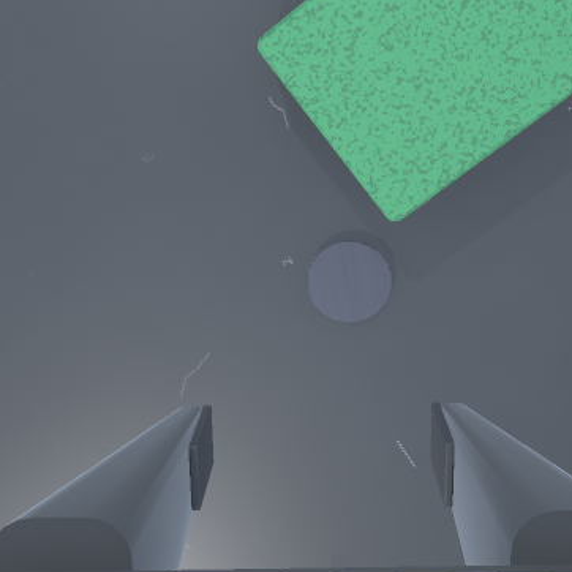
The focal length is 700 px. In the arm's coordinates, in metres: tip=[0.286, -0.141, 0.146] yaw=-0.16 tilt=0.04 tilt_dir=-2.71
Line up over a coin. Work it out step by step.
Coin: at (349, 282)
Spot straight below the gripper: (330, 291)
Gap right in the picture ~ 0.007 m
Gap up in the picture ~ 0.003 m
Picture right, in the arm's axes = (cos(yaw), sin(yaw)) = (cos(-0.16), sin(-0.16)) = (0.987, -0.159)
Picture up, in the arm's axes = (-sin(yaw), cos(yaw)) = (0.159, 0.987)
Move = gap right * picture right + gap up * picture up = 0.007 * (0.987, -0.159) + 0.003 * (0.159, 0.987) = (0.007, 0.002) m
New position = tip + move = (0.286, -0.141) + (0.007, 0.002) = (0.293, -0.139) m
Distance to move = sqrt(0.007**2 + 0.002**2) = 0.007 m
Lined up before moving (within 0.02 m)? 0.007 < 0.02, so yes
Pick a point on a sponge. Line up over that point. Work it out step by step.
Sponge: at (473, 19)
Spot straight below the gripper: (330, 291)
Gap right in the picture ~ 0.037 m
Gap up in the picture ~ 0.078 m
Picture right, in the arm's axes = (cos(yaw), sin(yaw)) = (cos(-0.16), sin(-0.16)) = (0.987, -0.159)
Picture up, in the arm's axes = (-sin(yaw), cos(yaw)) = (0.159, 0.987)
Move = gap right * picture right + gap up * picture up = 0.037 * (0.987, -0.159) + 0.078 * (0.159, 0.987) = (0.049, 0.071) m
New position = tip + move = (0.286, -0.141) + (0.049, 0.071) = (0.335, -0.070) m
Distance to move = sqrt(0.049**2 + 0.071**2) = 0.086 m
Lined up before moving (within 0.02 m)? 0.086 >= 0.02, so no
